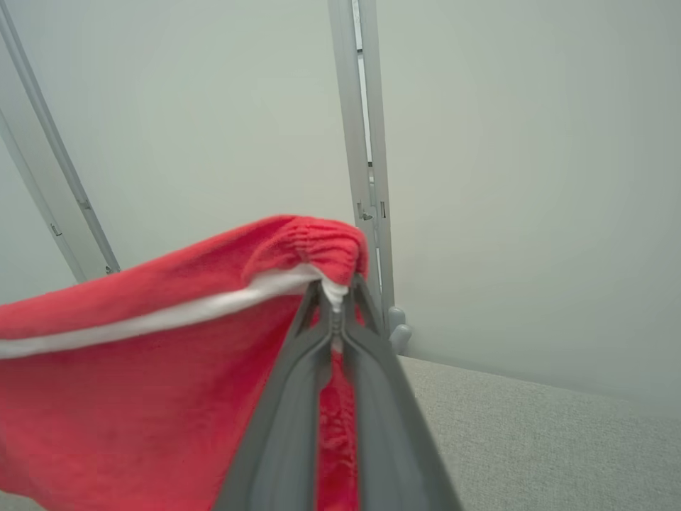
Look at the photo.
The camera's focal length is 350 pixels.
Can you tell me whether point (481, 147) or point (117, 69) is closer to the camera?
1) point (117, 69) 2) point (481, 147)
2) point (481, 147)
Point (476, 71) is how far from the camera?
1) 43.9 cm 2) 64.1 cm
1) 43.9 cm
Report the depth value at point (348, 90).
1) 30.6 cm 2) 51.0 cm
2) 51.0 cm
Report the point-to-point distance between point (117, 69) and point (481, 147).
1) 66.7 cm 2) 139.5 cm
1) 66.7 cm
